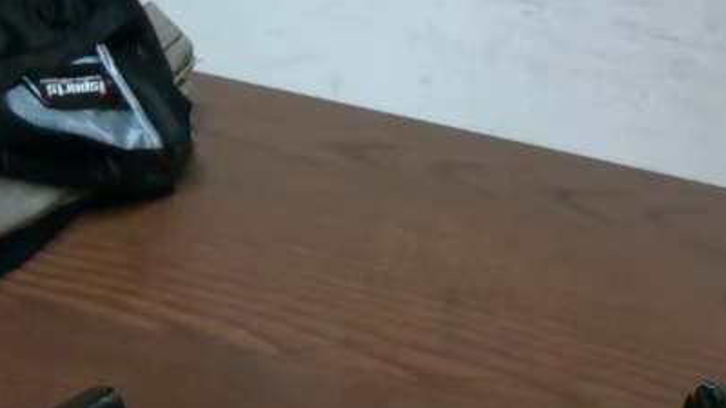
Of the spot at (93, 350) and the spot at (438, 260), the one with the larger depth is the spot at (438, 260).
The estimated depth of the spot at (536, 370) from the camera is 34 cm.
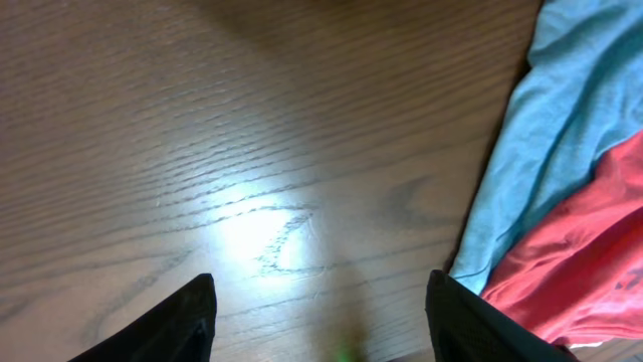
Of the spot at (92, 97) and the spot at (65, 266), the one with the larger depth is the spot at (65, 266).
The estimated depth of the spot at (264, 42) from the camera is 17 cm.
